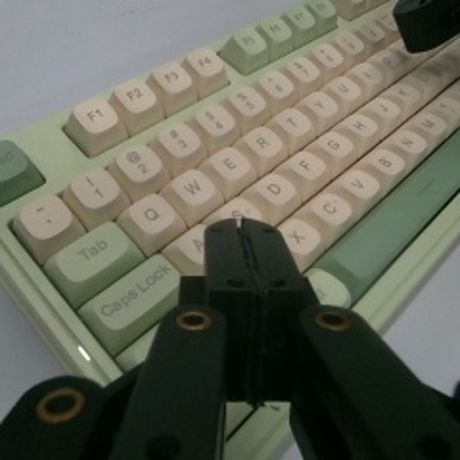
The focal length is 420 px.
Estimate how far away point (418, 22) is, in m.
0.182
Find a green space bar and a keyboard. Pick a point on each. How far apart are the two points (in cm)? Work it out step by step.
Green space bar: pixel (372, 244), depth: about 14.6 cm
Keyboard: pixel (301, 129), depth: about 17.3 cm
Difference across the image: about 5.0 cm
Depth difference = 17.3 - 14.6 = 2.7 cm
Straight-line distance = sqrt(difference across the image^2 + depth difference^2) = sqrt(5.0^2 + 2.7^2) = 5.7 cm
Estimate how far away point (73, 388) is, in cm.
5.9
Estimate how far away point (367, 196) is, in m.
0.156
